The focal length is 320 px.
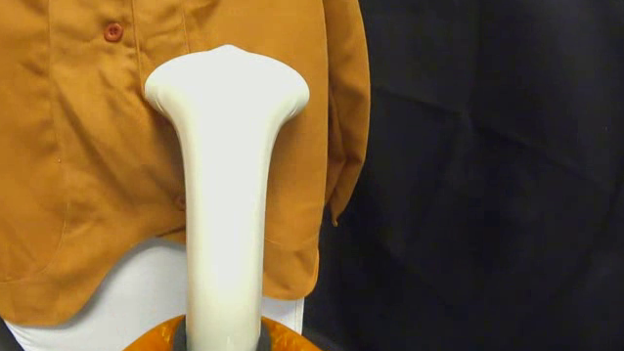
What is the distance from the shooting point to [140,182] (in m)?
0.230

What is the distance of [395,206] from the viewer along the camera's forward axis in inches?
29.17

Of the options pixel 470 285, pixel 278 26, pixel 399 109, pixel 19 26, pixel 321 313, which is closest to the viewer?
pixel 19 26

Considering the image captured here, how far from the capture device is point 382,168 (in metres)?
0.758

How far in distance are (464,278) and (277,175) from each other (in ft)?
1.782

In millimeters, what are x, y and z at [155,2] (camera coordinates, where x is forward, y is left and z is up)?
(195, 111, 160)

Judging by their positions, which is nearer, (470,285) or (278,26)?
(278,26)

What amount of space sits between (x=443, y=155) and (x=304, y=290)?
1.485 feet

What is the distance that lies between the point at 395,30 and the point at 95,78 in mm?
654

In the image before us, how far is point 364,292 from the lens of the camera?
0.832m

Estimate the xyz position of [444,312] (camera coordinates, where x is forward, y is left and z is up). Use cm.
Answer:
(63.9, -33.2, -34.8)

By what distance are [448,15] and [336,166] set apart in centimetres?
46.3

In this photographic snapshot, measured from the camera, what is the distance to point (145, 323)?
259 mm

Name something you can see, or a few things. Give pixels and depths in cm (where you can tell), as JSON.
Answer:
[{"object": "rust-orange button-up shirt", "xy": [32, 113], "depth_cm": 17.2}, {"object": "glossy white plastic garment steamer", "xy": [226, 211]}]

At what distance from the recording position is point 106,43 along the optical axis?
0.617 ft

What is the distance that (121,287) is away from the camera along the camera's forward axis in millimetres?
244

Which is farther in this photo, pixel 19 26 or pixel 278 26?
pixel 278 26

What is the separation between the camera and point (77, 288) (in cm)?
20.9
